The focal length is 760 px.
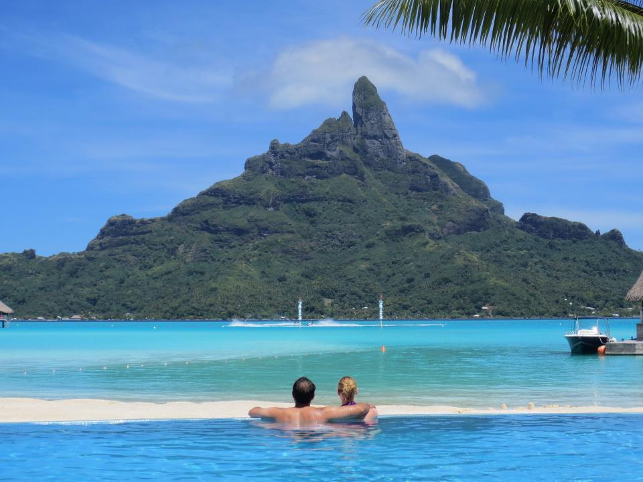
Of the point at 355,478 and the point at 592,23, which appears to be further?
the point at 355,478

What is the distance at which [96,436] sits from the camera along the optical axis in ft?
46.7

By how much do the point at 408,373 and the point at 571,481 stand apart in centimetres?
2874

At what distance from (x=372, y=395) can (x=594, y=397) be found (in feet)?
25.3

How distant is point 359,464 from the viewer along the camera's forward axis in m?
11.7

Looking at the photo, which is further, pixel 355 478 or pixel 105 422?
pixel 105 422

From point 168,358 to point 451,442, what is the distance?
141ft

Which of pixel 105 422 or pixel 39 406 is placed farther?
pixel 39 406

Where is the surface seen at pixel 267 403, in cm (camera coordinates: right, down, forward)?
(-168, 505, 2347)

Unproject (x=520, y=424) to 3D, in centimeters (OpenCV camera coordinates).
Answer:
(421, 387, 1595)

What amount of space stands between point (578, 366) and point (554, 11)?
129 ft

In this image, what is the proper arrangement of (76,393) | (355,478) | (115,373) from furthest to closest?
1. (115,373)
2. (76,393)
3. (355,478)

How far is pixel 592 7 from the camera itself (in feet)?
24.7

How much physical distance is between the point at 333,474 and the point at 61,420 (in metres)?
7.89

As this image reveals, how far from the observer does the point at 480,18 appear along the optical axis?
762cm

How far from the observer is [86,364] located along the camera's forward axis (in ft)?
154

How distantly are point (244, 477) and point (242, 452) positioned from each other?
178 centimetres

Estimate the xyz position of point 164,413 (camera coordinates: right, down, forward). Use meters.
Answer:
(-3.80, 4.17, 18.25)

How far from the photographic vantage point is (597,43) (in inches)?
302

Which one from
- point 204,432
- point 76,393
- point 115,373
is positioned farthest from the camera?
point 115,373

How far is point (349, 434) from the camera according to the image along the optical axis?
46.0ft

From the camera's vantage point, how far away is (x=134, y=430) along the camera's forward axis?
1498cm

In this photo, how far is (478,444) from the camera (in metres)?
13.5
